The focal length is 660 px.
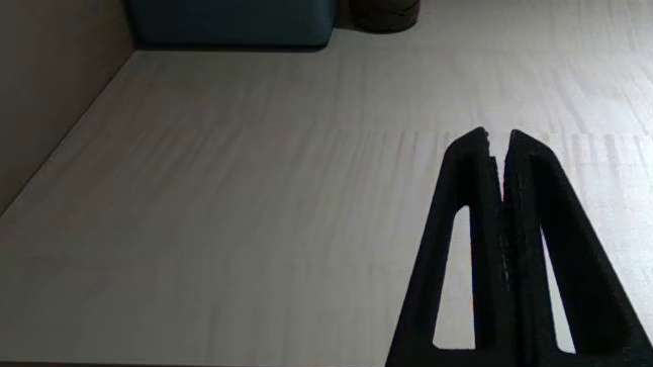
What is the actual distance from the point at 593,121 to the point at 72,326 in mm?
354

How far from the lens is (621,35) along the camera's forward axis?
557 millimetres

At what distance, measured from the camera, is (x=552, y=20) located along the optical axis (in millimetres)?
591

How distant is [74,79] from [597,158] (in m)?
0.374

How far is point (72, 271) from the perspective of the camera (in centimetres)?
38.6

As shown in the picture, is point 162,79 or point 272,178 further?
point 162,79

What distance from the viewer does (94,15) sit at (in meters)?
0.527

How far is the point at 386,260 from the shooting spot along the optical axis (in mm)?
367

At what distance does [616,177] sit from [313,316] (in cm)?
21.6

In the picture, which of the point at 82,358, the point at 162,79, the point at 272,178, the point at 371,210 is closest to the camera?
the point at 82,358

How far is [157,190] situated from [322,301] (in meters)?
0.148

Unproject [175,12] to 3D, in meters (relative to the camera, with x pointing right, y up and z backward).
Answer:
(-0.121, 0.141, -0.565)

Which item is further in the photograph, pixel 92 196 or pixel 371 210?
pixel 92 196

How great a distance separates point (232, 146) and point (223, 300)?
5.54 inches

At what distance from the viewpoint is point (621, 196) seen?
0.388 metres

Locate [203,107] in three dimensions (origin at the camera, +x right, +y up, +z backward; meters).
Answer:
(-0.089, 0.057, -0.513)

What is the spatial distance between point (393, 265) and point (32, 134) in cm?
25.5

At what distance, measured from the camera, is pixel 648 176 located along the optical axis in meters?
0.401

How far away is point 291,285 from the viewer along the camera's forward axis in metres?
0.360

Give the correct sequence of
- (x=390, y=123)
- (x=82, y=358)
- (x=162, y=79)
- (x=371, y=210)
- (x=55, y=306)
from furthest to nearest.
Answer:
1. (x=162, y=79)
2. (x=390, y=123)
3. (x=371, y=210)
4. (x=55, y=306)
5. (x=82, y=358)

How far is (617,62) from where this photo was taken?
1.710 feet

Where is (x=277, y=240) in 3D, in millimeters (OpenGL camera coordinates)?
(-27, -33, -390)

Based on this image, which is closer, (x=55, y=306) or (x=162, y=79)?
(x=55, y=306)
